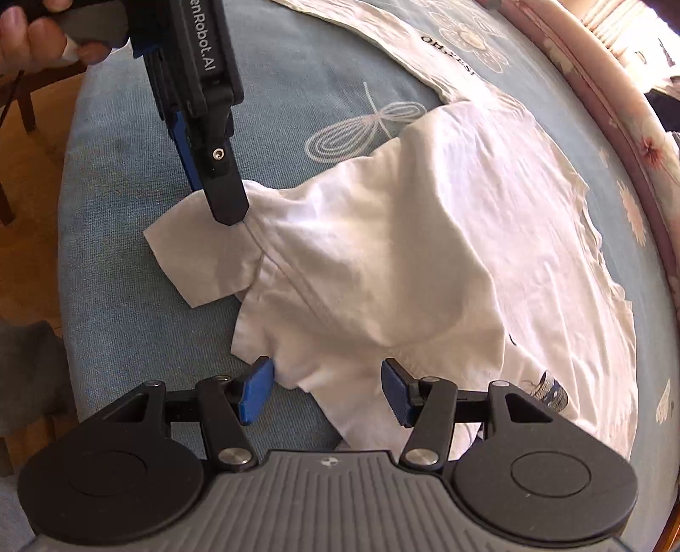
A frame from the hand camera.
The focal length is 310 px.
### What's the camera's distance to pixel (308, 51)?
Depth: 9.7 inches.

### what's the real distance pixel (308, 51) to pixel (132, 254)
Estimated: 9.9 inches.

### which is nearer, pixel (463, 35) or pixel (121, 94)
Pixel (121, 94) is the nearer one.

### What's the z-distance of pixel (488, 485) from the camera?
1.7 inches from the camera.

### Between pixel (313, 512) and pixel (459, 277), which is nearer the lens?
It's pixel (313, 512).

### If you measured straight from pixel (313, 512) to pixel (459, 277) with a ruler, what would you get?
Approximately 5.0 inches.

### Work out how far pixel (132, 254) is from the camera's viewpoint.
Estimated at 6.4 inches.

